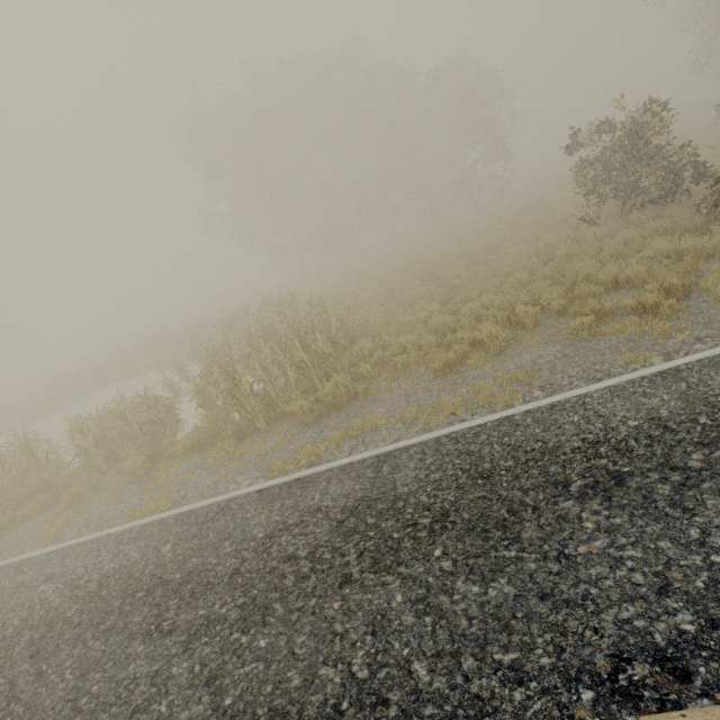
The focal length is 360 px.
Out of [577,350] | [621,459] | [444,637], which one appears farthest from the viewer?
[577,350]

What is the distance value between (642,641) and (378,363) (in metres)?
7.06

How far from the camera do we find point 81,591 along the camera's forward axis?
528 cm

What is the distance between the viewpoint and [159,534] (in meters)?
5.89

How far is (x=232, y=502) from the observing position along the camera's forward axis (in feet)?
19.6

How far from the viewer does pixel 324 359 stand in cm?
992

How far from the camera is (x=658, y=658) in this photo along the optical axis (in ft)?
7.77

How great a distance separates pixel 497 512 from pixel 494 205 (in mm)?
30461

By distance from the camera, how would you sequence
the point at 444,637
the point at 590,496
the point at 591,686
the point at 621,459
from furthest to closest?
the point at 621,459 → the point at 590,496 → the point at 444,637 → the point at 591,686

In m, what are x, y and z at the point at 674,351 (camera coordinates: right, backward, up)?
(4.77, -5.46, 0.13)

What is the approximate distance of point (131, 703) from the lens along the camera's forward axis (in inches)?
135

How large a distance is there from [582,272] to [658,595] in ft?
26.1

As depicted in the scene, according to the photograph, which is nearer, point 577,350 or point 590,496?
point 590,496

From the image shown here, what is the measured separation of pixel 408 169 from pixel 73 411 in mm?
30199

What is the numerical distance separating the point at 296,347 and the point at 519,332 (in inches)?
211

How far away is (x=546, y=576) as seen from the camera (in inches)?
121

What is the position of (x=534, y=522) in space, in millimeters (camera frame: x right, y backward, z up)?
(1733, -3566, -1610)

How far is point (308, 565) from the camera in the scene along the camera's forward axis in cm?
414

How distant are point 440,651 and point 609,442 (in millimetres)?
2909

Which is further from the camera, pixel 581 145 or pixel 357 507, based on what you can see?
pixel 581 145

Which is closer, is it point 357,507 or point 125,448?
point 357,507

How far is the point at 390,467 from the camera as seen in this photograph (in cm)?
524
